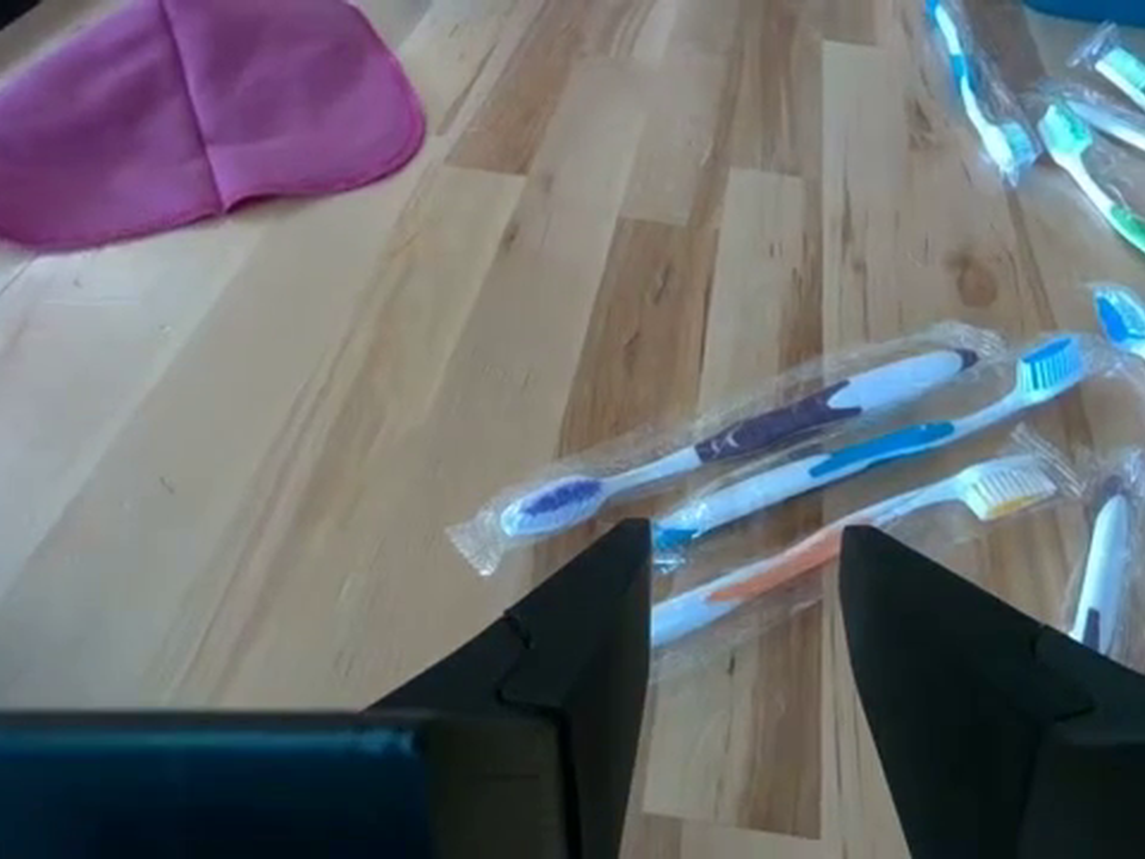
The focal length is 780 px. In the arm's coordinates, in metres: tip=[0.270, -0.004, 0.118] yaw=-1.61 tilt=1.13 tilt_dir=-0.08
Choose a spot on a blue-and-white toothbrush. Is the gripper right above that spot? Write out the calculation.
Blue-and-white toothbrush: pixel (1136, 332)
Where the gripper would land: (675, 826)
Offset right in the image ≈ 0.174 m
Offset up in the image ≈ 0.174 m
Image right, in the arm's axes = (cos(yaw), sin(yaw)) = (cos(-1.61), sin(-1.61)) = (-0.039, -0.999)
Image up, in the arm's axes = (-sin(yaw), cos(yaw)) = (0.999, -0.039)
Move = offset right × image right + offset up × image up = 0.174 × (-0.039, -0.999) + 0.174 × (0.999, -0.039) = (0.167, -0.181) m
Target = tip + move = (0.270, -0.004) + (0.167, -0.181) = (0.437, -0.185) m
Length of the move = √(0.167² + (-0.181)²) = 0.246 m
Lined up (within 0.02 m)? 0.246 ≥ 0.02, so no
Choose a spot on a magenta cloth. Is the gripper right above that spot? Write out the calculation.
Magenta cloth: pixel (208, 106)
Where the gripper would land: (675, 826)
Offset right in the image ≈ -0.213 m
Offset up in the image ≈ 0.278 m
Image right, in the arm's axes = (cos(yaw), sin(yaw)) = (cos(-1.61), sin(-1.61)) = (-0.039, -0.999)
Image up, in the arm's axes = (-sin(yaw), cos(yaw)) = (0.999, -0.039)
Move = offset right × image right + offset up × image up = -0.213 × (-0.039, -0.999) + 0.278 × (0.999, -0.039) = (0.286, 0.202) m
Target = tip + move = (0.270, -0.004) + (0.286, 0.202) = (0.556, 0.198) m
Length of the move = √(0.286² + 0.202²) = 0.350 m
Lined up (within 0.02 m)? 0.350 ≥ 0.02, so no
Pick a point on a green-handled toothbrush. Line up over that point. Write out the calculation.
Green-handled toothbrush: pixel (1062, 130)
Where the gripper would land: (675, 826)
Offset right in the image ≈ 0.187 m
Offset up in the image ≈ 0.316 m
Image right, in the arm's axes = (cos(yaw), sin(yaw)) = (cos(-1.61), sin(-1.61)) = (-0.039, -0.999)
Image up, in the arm's axes = (-sin(yaw), cos(yaw)) = (0.999, -0.039)
Move = offset right × image right + offset up × image up = 0.187 × (-0.039, -0.999) + 0.316 × (0.999, -0.039) = (0.308, -0.199) m
Target = tip + move = (0.270, -0.004) + (0.308, -0.199) = (0.578, -0.203) m
Length of the move = √(0.308² + (-0.199)²) = 0.367 m
Already lined up (within 0.02 m)? 0.367 ≥ 0.02, so no
